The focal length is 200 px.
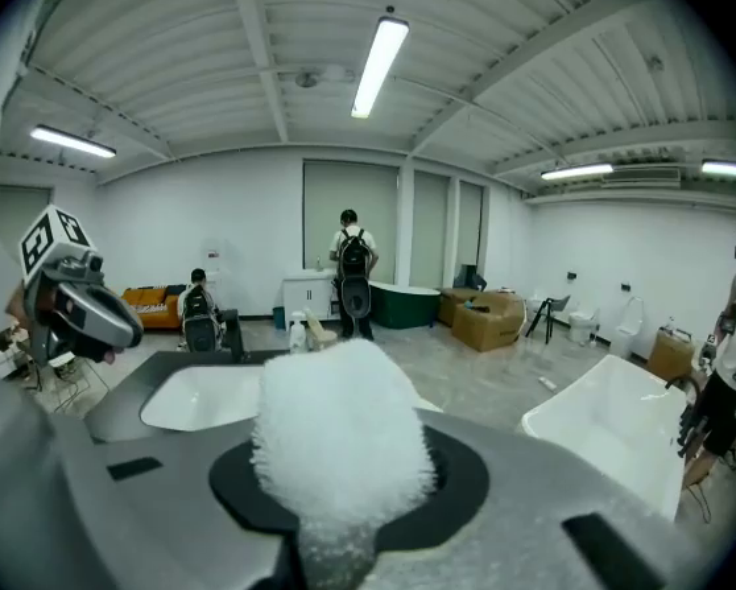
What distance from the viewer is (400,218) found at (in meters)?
3.214

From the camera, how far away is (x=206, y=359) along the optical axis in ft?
1.923

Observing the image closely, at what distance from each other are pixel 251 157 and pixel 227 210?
0.894 metres

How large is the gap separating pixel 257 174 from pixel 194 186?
1.062 meters

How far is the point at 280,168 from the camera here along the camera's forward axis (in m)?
2.571

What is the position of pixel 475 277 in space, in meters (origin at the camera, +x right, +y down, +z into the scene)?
(2.034, -0.333, 3.564)

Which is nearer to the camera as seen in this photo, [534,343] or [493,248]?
[534,343]

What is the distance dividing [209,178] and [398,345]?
3.715 metres

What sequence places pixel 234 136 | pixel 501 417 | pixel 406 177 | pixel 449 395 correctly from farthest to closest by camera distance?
pixel 406 177, pixel 234 136, pixel 449 395, pixel 501 417

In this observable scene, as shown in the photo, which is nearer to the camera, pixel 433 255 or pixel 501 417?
pixel 501 417

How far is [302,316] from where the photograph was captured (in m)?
0.633

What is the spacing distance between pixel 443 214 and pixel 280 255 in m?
2.949

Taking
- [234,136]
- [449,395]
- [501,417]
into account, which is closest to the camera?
[501,417]

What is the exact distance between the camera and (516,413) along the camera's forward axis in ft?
4.080

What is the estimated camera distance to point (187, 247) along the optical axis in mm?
2398

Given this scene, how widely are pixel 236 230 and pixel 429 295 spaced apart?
307.2 cm

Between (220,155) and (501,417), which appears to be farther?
(220,155)

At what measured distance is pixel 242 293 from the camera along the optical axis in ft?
9.153

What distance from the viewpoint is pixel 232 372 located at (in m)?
0.568

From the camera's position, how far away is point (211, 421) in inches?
18.51

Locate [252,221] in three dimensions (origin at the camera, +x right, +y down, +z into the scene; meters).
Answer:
(-1.721, -1.137, 2.631)

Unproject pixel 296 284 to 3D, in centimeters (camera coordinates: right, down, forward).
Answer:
(-95.3, -14.6, 253.8)

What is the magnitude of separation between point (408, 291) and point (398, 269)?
530mm
